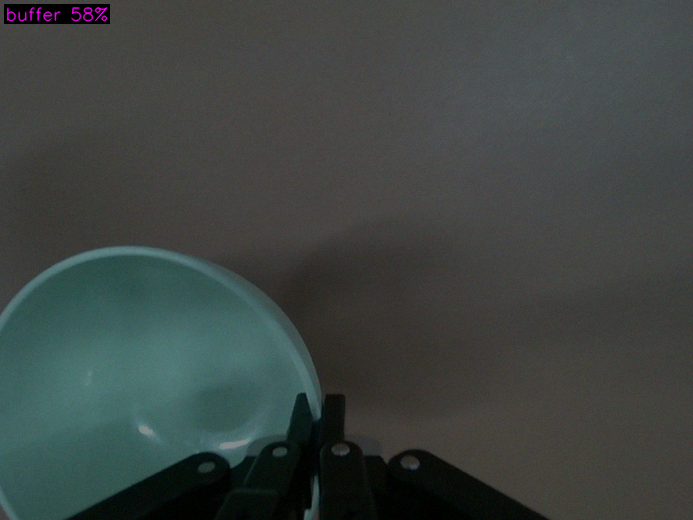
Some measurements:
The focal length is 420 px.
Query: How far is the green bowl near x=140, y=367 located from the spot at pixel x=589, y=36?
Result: 29.2 cm
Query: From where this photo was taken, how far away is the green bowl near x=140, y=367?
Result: 18.9 cm
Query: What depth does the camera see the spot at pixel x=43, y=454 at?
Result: 16.7 cm
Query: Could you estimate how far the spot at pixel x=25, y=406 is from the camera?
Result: 16.4 cm
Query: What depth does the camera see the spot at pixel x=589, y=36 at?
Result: 23.3 cm
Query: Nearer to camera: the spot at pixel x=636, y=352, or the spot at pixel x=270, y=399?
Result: The spot at pixel x=270, y=399
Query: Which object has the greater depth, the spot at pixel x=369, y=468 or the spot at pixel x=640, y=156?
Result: The spot at pixel x=640, y=156
